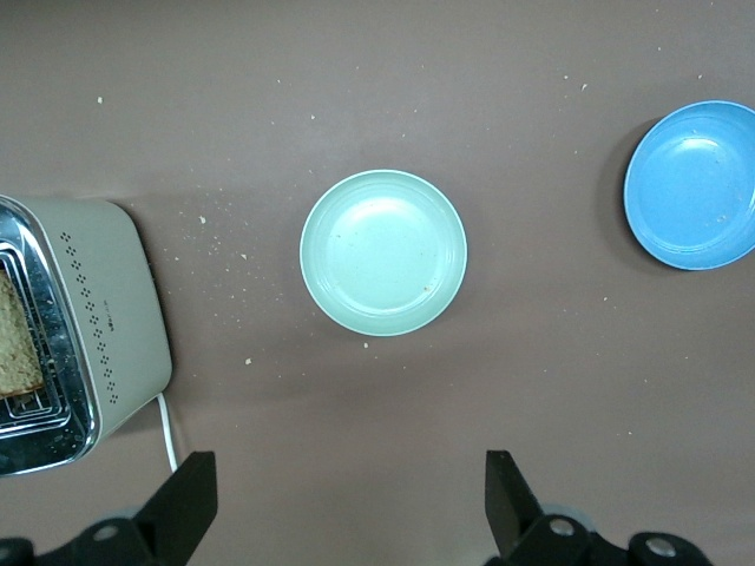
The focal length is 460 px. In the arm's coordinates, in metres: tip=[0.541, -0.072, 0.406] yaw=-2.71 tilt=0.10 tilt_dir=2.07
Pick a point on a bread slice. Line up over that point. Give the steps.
Bread slice: at (19, 362)
Spot straight below the gripper: (370, 277)
Error right in the image ≈ -0.297 m
Error up in the image ≈ -0.035 m
Image right, in the arm's axes = (cos(yaw), sin(yaw)) = (cos(-2.71), sin(-2.71)) = (-0.908, -0.418)
Image up, in the arm's axes = (-sin(yaw), cos(yaw)) = (0.418, -0.908)
Move = error right × image right + error up × image up = -0.297 × (-0.908, -0.418) + (-0.035) × (0.418, -0.908) = (0.255, 0.156) m
New position = tip + move = (0.541, -0.072) + (0.255, 0.156) = (0.796, 0.084) m
Length of the move = √(0.255² + 0.156²) = 0.299 m
Lined up to begin with (within 0.02 m)? 0.299 ≥ 0.02, so no
